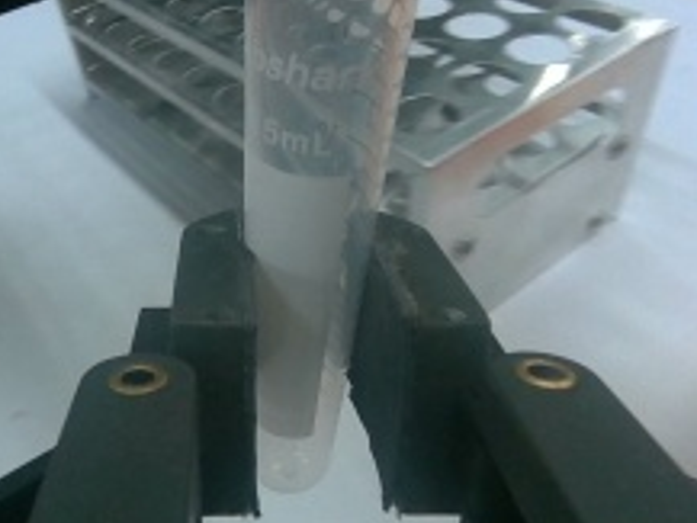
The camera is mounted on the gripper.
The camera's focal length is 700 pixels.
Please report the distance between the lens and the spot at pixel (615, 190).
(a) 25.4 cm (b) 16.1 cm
(a) 25.4 cm
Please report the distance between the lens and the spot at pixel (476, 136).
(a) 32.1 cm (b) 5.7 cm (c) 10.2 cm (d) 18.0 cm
(d) 18.0 cm
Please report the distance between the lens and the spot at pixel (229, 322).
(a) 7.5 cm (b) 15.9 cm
(a) 7.5 cm
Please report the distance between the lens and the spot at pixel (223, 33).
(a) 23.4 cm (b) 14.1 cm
(a) 23.4 cm
